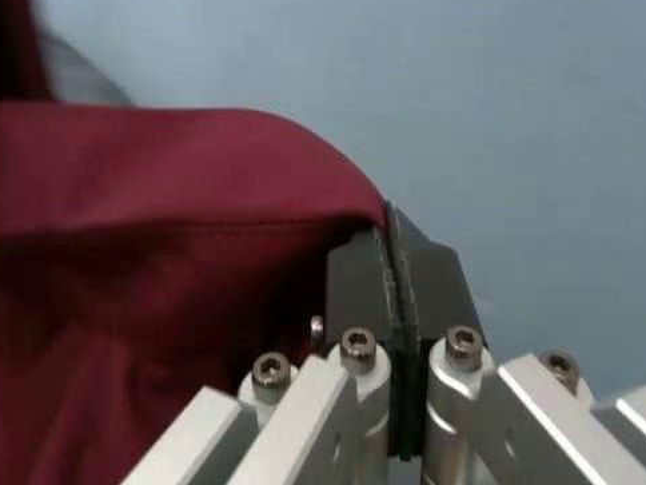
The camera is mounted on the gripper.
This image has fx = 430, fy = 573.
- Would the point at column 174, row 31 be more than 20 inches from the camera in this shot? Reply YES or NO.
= YES
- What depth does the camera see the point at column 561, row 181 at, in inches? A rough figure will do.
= 15
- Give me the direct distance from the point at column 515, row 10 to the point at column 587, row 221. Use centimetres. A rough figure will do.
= 16
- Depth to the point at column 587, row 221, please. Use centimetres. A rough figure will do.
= 38
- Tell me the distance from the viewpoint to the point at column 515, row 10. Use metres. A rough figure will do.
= 0.37
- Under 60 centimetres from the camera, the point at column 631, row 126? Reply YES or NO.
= YES
